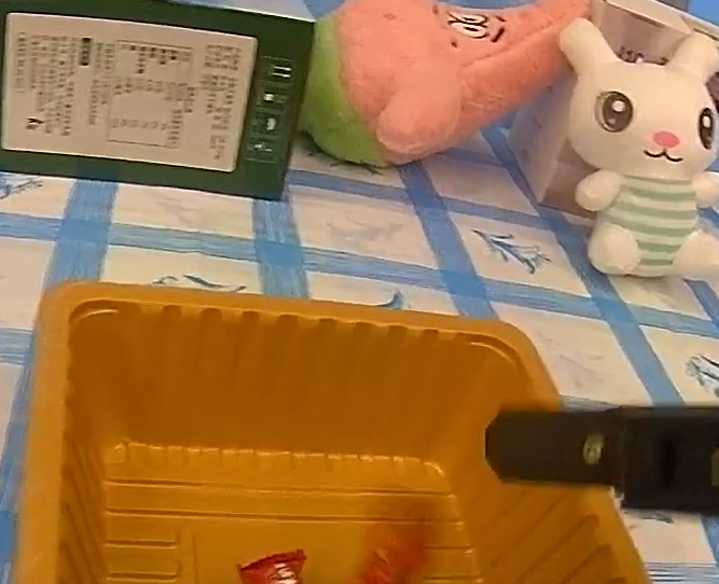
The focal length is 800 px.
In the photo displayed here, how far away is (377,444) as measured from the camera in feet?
1.20

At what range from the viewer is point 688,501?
0.469 ft

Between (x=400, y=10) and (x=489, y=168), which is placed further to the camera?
(x=489, y=168)

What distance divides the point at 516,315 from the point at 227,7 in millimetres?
257

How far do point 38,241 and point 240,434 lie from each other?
0.18m

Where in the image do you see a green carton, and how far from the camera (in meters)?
[139, 66], 0.474 meters

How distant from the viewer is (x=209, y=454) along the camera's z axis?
341 millimetres

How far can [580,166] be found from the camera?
2.052 ft

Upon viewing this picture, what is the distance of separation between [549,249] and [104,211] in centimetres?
32.1

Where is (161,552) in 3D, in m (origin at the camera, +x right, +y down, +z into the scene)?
(-0.075, 0.100, 0.292)

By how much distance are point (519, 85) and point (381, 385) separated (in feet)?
1.15

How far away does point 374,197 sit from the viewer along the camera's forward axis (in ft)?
1.92

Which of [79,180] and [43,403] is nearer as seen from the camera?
[43,403]

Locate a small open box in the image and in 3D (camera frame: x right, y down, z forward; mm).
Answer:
(657,25), at (240, -213, 583)

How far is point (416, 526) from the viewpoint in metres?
0.34

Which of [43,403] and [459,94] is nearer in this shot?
[43,403]

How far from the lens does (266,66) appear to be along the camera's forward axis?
1.603 feet

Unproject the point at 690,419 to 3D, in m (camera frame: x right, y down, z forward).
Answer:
(0.064, 0.021, 0.143)

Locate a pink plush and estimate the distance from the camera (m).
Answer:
(436, 60), 0.583 m

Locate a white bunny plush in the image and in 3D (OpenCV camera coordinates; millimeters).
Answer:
(657, 147), at (217, -109, 550)

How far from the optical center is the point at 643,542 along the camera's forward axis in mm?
376

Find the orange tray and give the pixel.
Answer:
(80, 497)
